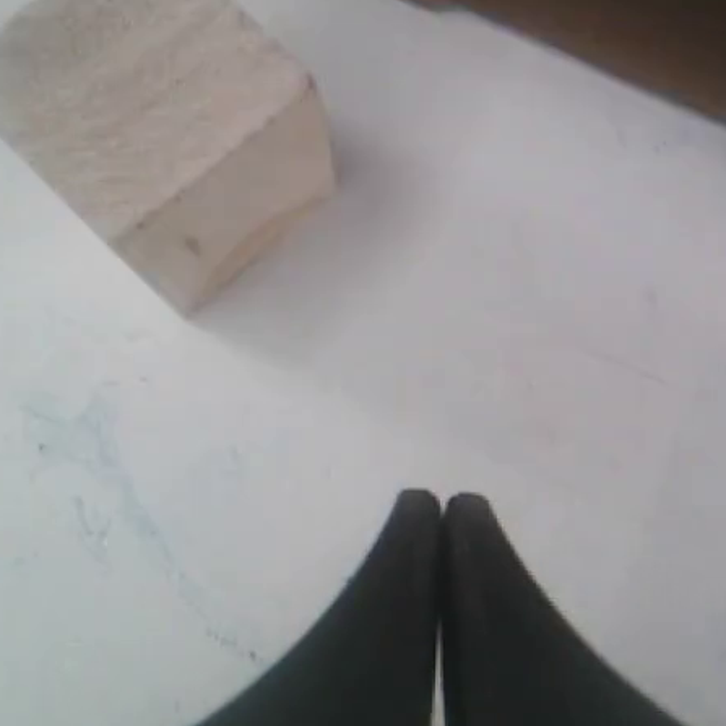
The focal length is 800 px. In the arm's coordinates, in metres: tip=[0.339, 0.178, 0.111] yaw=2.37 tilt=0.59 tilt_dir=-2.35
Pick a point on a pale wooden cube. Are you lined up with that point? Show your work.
Pale wooden cube: pixel (150, 103)
Going straight down, the gripper lands at: (430, 543)
Offset right in the picture ~ -0.066 m
Offset up in the picture ~ 0.098 m
Picture right, in the arm's axes = (cos(yaw), sin(yaw)) = (cos(2.37), sin(2.37)) = (-0.717, 0.697)
Picture up, in the arm's axes = (-sin(yaw), cos(yaw)) = (-0.697, -0.717)
Move = offset right * picture right + offset up * picture up = -0.066 * (-0.717, 0.697) + 0.098 * (-0.697, -0.717) = (-0.021, -0.116) m
Goal = tip + move = (0.339, 0.178) + (-0.021, -0.116) = (0.318, 0.062) m
Length of the move = sqrt((-0.021)**2 + (-0.116)**2) = 0.118 m
Lined up (within 0.02 m)? 0.118 >= 0.02, so no
